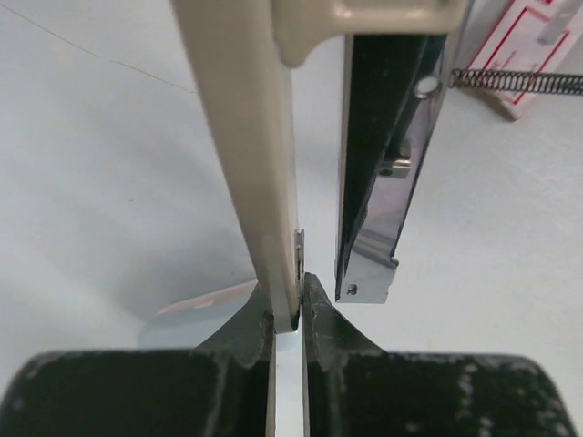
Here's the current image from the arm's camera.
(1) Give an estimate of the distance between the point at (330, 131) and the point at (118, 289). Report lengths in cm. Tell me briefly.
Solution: 18 cm
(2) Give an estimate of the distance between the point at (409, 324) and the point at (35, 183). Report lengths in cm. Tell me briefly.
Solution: 26 cm
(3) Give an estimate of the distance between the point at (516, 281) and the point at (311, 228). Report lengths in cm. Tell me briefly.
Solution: 13 cm
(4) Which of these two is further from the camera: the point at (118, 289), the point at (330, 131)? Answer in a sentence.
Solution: The point at (118, 289) is farther.
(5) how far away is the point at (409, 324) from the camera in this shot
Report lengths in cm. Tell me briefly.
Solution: Close to 23 cm.
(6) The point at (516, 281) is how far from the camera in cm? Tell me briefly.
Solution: 22 cm from the camera.
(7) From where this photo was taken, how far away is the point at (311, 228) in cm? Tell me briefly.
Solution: Around 22 cm.
